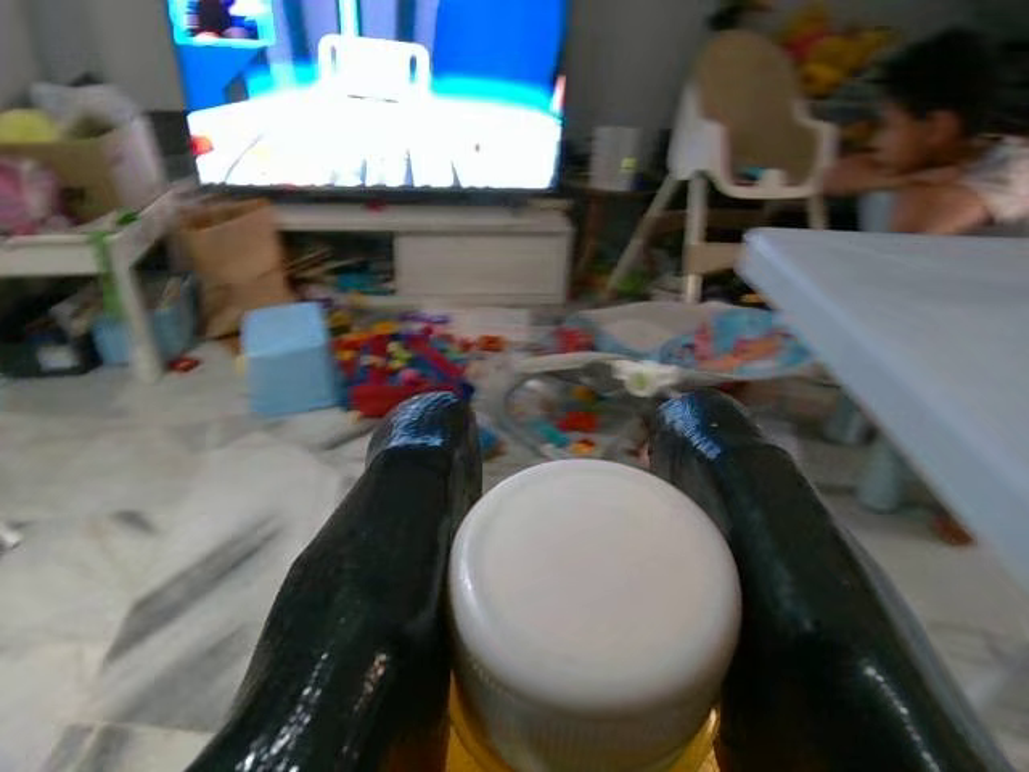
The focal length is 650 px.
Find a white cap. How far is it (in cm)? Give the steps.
Pixel: (594, 586)
Edge pixels: (452, 615), (740, 615)
Apparent span = 740 - 452 = 288 px
Real span ≈ 2.7 cm
Depth = focal length * real span / apparent span = 650 * 2.7 / 288 = 6.1 cm
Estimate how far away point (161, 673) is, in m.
1.015
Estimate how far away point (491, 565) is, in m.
0.064
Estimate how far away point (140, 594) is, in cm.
114.0
